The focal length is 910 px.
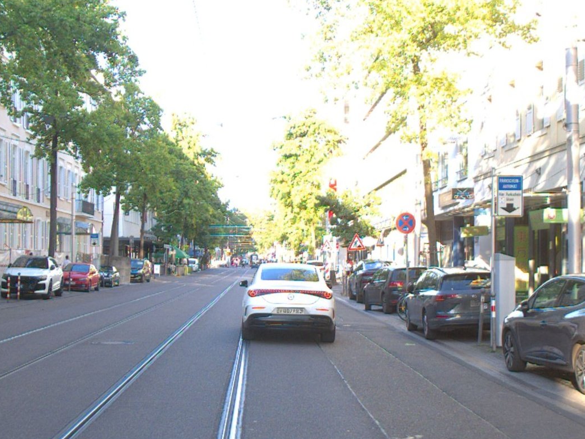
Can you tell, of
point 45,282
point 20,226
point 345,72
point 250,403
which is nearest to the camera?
point 250,403

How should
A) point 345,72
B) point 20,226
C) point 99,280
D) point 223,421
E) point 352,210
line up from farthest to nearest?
point 20,226 > point 99,280 > point 352,210 > point 345,72 > point 223,421

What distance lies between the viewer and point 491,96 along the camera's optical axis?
34911mm

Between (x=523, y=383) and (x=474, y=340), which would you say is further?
(x=474, y=340)

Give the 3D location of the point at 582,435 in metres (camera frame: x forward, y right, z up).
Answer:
(8.45, 2.69, -1.91)

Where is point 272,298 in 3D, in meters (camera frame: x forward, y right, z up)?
(16.48, -0.36, -1.37)

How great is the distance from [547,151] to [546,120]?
112cm

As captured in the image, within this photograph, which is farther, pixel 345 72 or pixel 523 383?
pixel 345 72

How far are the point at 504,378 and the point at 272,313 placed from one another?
490cm

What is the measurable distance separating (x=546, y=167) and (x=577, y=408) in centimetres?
1853

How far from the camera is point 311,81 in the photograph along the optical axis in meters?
26.7

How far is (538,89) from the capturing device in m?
29.5

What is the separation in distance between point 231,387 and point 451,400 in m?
2.68

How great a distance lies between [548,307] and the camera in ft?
41.7

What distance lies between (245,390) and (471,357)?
19.4 ft

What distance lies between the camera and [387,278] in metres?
29.2

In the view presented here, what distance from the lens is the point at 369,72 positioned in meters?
23.7

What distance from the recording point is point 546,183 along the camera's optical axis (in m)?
27.7

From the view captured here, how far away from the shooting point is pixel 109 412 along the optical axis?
9.16 meters

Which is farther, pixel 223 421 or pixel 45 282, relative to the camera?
pixel 45 282

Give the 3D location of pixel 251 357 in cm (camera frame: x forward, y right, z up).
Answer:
(1442, -65, -210)

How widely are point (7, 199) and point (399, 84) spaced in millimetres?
33051

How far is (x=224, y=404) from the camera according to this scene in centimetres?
977
